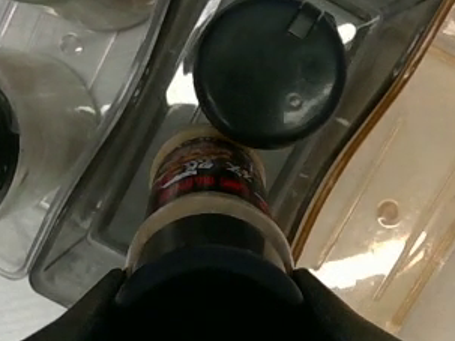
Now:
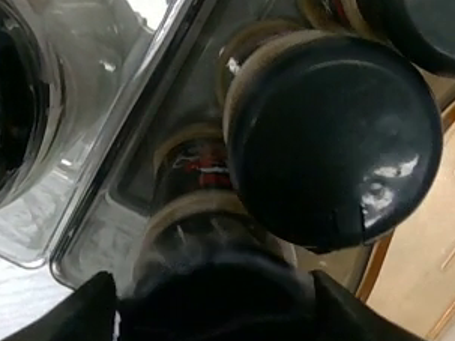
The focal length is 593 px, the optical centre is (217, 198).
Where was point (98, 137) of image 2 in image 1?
[66, 180]
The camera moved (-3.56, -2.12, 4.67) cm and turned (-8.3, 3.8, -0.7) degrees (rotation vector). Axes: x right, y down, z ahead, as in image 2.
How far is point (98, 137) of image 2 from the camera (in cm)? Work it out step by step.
Same point in image 1: (66, 180)
Lens distortion: small
With the camera's turn undone = (66, 180) rotated by (8.3, -3.8, 0.7) degrees = (21, 90)
Parallax in x = 21 - 98 = -77 px
Pixels from centre = 21 - 217 = -196 px
Depth = (focal length × move right - pixels from centre × move ahead) / parallax = (593 × (-3.56) - (-196) × 4.67) / (-77) = (-2111.08 - (-915.32)) / (-77) = -1195.76 / (-77) = 15.5 cm
